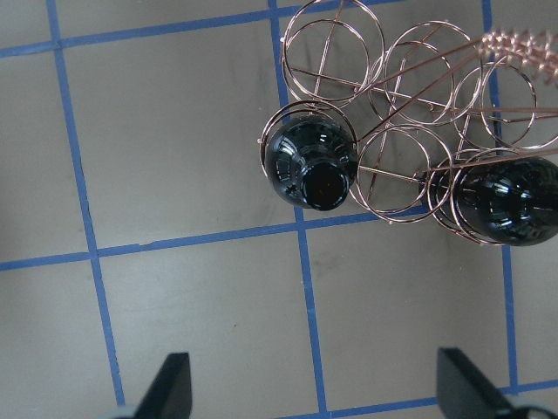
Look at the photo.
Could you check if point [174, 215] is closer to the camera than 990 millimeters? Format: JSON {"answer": true}
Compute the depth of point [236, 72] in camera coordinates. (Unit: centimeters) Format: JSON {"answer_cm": 44.7}
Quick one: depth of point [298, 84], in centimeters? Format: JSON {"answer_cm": 42.5}
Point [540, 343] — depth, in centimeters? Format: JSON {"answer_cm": 48.6}
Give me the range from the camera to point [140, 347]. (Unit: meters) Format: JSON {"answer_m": 0.485}
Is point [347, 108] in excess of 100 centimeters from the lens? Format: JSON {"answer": false}
